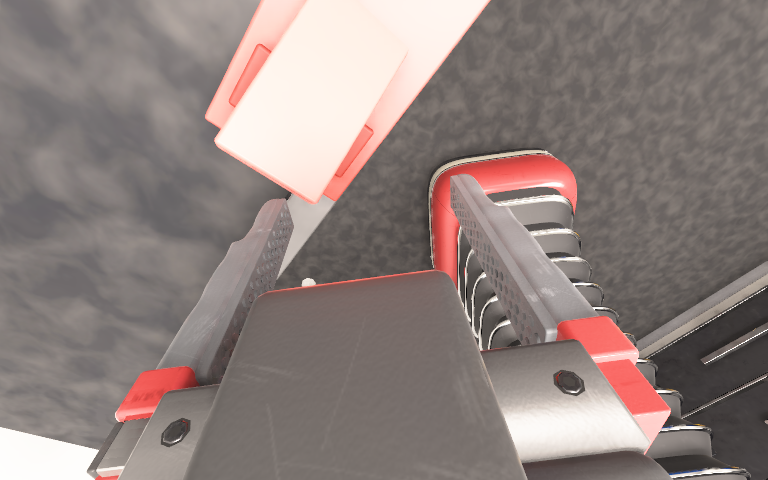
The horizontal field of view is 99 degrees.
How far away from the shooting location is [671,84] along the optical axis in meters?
1.081

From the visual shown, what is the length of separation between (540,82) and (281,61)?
44.36 inches

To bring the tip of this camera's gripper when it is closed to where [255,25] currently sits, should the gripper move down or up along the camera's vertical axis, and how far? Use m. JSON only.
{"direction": "up", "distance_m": 0.091}

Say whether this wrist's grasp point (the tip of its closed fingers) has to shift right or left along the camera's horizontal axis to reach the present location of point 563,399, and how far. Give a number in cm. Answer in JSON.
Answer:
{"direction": "right", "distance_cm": 3.6}

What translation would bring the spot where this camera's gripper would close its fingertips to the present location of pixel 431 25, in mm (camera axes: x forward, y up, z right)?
(8, 94, 32)

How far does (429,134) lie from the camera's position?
111.8 cm

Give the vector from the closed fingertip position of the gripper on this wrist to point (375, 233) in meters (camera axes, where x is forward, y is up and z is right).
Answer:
(1.145, 0.007, -0.027)

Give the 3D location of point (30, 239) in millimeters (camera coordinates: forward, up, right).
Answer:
(276, 0, -295)

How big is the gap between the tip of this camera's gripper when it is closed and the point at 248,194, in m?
0.144

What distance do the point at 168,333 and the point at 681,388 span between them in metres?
2.023

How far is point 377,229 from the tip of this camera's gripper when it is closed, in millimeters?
1136

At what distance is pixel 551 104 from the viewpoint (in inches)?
42.94

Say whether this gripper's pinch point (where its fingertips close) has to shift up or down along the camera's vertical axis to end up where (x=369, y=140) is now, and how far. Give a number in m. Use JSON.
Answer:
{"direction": "up", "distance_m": 0.042}

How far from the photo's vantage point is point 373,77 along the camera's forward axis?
6.88 inches

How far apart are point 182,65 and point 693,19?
1.411 metres

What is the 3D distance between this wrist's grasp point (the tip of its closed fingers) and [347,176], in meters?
0.057

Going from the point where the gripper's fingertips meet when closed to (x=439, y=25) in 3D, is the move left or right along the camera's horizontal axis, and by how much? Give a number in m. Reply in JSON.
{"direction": "right", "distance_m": 0.037}

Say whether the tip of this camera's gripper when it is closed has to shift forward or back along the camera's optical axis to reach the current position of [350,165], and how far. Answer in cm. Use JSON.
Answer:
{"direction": "forward", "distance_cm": 4.6}

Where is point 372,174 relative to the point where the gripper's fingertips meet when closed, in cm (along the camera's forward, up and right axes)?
(101.3, 21.4, -3.4)

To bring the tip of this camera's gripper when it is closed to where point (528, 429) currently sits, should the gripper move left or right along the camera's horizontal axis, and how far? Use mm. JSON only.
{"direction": "right", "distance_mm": 29}
